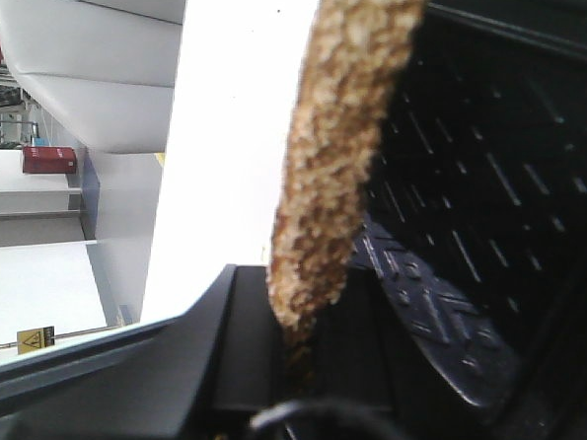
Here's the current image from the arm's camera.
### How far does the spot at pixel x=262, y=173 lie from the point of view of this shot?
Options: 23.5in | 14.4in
14.4in

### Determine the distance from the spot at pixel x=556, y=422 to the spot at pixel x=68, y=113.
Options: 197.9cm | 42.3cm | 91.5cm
91.5cm

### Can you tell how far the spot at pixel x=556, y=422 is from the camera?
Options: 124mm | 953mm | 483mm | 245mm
124mm

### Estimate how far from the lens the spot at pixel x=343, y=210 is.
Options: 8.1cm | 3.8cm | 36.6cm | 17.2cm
8.1cm

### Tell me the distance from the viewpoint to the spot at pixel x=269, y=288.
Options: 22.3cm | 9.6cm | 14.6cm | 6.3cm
9.6cm

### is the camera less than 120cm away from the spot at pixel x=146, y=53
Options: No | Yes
Yes

